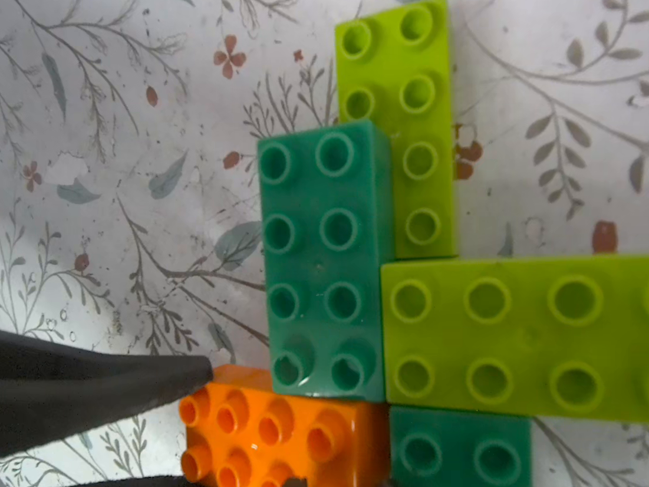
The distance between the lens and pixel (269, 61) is 15.3 centimetres.
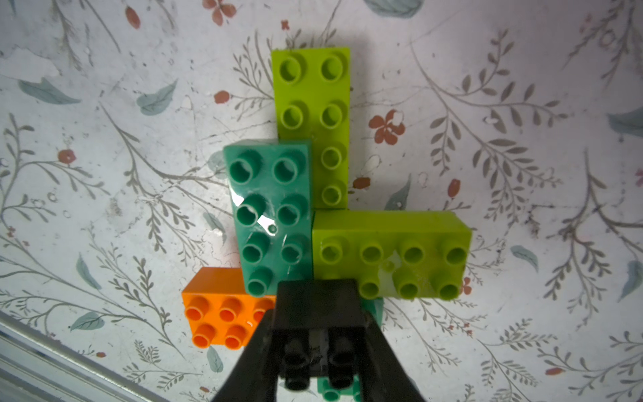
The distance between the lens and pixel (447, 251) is 8.7 centimetres.
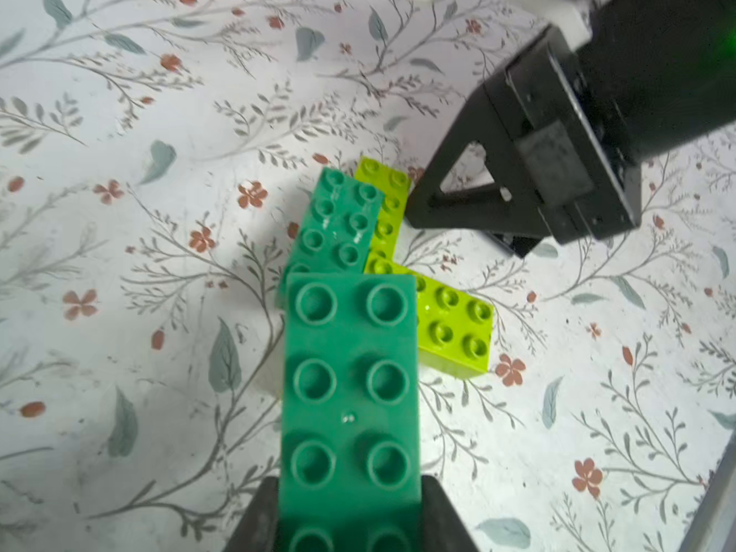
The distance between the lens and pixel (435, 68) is 27.8 centimetres.
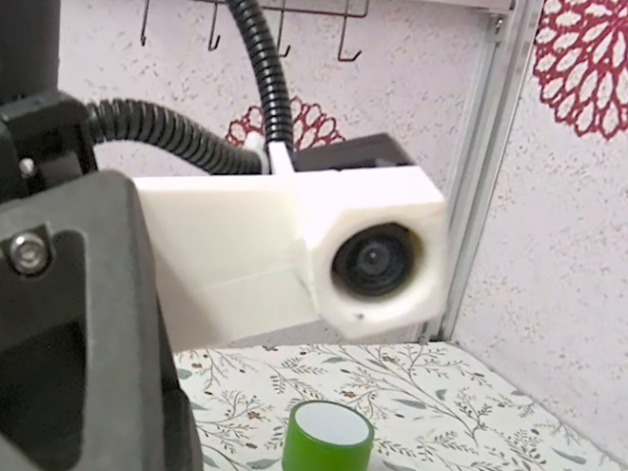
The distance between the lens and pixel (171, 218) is 14.3 centimetres.
